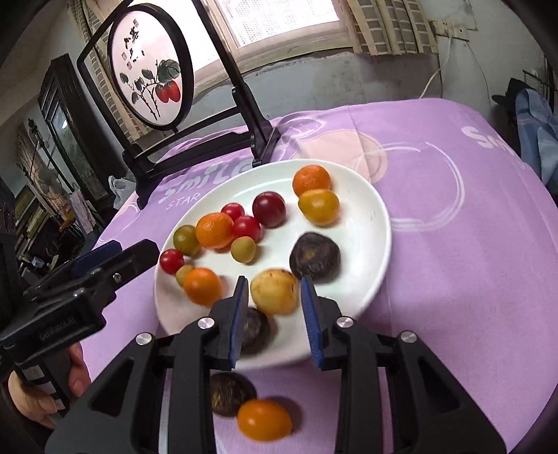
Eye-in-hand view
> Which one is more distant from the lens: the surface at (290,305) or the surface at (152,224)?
The surface at (152,224).
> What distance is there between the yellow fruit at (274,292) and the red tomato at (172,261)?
Around 13.4 cm.
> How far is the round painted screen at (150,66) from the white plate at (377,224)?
Around 43.3 cm.
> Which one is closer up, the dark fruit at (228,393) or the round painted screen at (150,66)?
The dark fruit.
